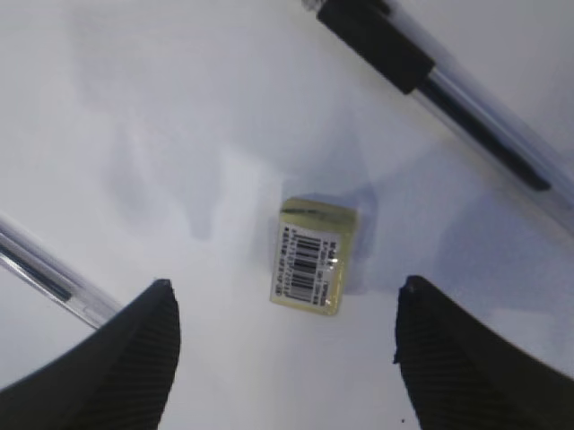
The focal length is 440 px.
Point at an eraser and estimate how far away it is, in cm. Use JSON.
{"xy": [313, 256], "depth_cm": 12.9}
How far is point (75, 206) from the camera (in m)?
0.157
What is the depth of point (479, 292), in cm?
13.4
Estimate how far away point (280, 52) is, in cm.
12.0
